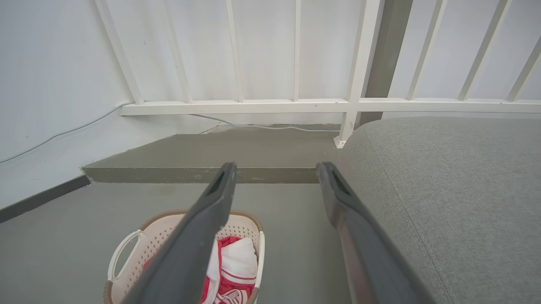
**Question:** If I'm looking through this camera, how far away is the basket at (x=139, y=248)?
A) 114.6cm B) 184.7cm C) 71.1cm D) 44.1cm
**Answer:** D

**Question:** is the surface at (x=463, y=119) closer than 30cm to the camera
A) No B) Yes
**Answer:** A

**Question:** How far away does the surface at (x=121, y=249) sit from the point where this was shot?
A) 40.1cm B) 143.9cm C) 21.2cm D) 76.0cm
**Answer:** A

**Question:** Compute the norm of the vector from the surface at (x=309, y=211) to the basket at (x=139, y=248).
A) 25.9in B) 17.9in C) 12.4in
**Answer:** B

